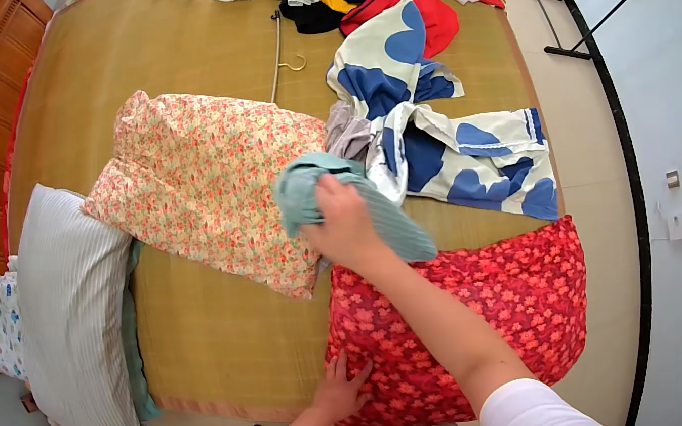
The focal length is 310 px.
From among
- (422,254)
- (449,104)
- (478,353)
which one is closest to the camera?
(478,353)

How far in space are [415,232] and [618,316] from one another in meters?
1.923

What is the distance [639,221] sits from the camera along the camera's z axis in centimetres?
118.5

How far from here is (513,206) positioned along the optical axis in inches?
27.36

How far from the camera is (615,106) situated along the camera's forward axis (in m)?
1.257

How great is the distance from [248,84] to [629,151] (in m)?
1.995

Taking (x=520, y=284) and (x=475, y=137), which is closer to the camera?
(x=520, y=284)

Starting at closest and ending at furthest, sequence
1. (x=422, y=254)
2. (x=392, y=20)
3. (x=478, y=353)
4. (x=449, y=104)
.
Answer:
(x=478, y=353), (x=422, y=254), (x=392, y=20), (x=449, y=104)

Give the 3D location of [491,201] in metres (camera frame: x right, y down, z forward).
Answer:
(0.356, -0.023, 0.679)

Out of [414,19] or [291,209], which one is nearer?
[291,209]

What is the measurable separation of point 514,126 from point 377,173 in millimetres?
444

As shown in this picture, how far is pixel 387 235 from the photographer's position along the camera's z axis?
494 mm

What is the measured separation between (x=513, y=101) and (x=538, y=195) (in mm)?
275

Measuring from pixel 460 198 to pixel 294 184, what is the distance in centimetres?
44.8

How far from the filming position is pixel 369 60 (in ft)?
2.225

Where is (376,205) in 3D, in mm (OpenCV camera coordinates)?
(54, -12, 475)

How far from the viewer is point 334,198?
36.9 cm

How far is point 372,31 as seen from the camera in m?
0.655

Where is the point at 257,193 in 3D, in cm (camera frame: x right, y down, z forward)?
(-17.2, -3.8, 62.1)

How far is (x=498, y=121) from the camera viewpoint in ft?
2.311

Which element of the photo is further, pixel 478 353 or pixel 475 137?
pixel 475 137

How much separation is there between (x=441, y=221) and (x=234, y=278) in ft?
1.667

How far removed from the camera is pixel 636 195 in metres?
1.198
